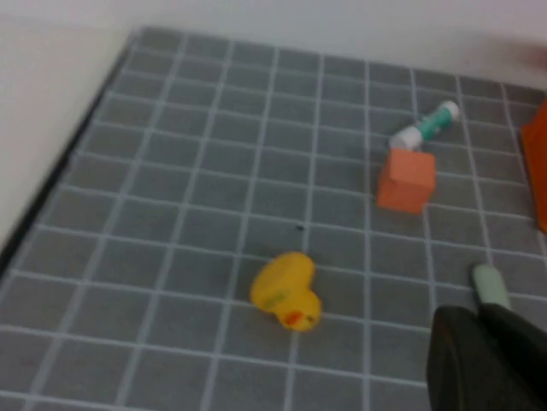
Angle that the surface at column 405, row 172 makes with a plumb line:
86 deg
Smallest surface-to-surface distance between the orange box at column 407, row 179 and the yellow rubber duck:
0.11 m
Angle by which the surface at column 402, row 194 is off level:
87 deg
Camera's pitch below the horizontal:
48 deg
